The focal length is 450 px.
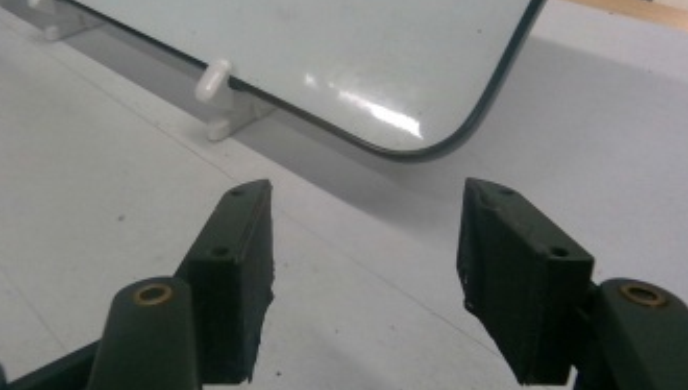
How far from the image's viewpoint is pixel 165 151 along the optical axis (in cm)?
22.1

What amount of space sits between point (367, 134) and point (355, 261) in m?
0.051

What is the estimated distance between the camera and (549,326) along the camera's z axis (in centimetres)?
7.4

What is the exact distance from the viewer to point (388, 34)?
18.4 cm

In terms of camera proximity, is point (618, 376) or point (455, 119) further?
point (455, 119)

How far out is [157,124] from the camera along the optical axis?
0.236 meters

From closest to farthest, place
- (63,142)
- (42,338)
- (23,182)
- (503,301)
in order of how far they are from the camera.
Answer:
1. (503,301)
2. (42,338)
3. (23,182)
4. (63,142)

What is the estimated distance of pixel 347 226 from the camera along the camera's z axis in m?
0.190

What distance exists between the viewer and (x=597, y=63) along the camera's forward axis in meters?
0.287

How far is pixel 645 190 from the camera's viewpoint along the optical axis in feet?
0.688

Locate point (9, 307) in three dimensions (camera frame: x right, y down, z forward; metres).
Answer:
(-0.122, 0.041, 0.159)

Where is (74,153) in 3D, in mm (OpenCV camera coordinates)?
(-134, -21, 218)

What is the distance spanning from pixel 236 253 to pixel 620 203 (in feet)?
0.631

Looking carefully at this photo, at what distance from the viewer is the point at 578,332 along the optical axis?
7.3cm

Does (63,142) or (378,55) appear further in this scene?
(63,142)

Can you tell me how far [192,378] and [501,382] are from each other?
0.123 m

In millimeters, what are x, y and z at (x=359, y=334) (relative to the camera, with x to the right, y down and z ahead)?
(5, 48, 157)

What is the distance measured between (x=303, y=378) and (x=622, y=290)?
0.342ft

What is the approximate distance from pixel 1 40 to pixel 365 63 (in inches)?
10.70

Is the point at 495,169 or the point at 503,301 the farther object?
the point at 495,169

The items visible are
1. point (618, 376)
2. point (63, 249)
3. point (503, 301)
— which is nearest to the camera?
point (618, 376)

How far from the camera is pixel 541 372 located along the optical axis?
0.251 ft
